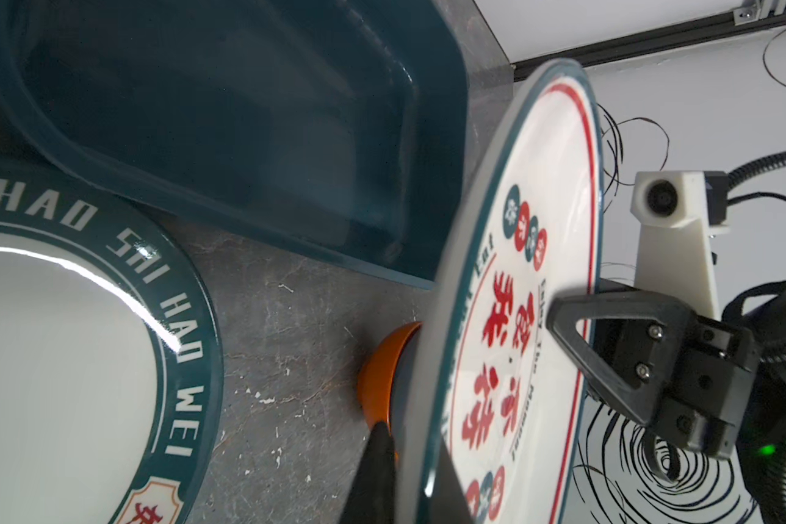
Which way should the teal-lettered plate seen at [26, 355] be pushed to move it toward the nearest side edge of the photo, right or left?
left

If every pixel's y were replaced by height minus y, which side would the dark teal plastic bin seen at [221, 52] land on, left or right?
left

